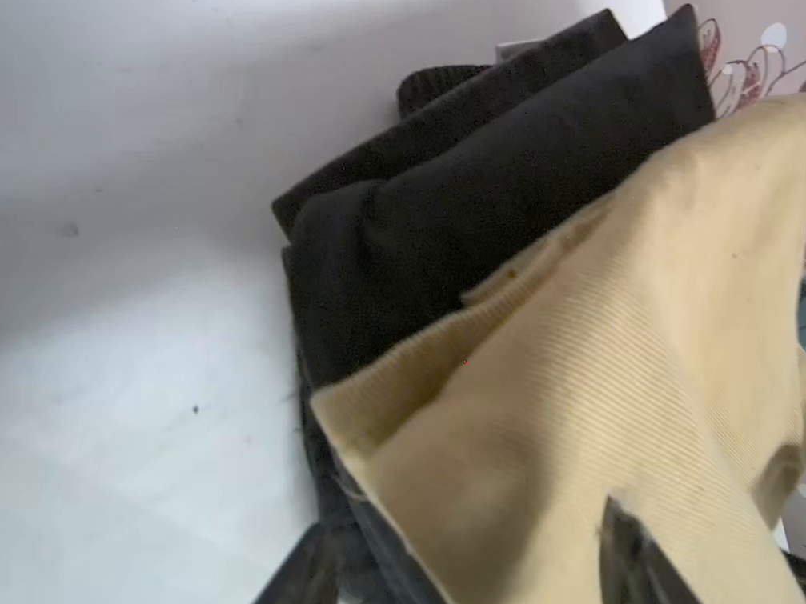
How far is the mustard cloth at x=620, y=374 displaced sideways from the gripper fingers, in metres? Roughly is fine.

0.03 m right to line up with the mustard cloth at x=620, y=374.

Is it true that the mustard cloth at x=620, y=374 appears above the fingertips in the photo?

Yes.

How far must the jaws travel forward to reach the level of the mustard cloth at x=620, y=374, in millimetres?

Close to 30 mm.

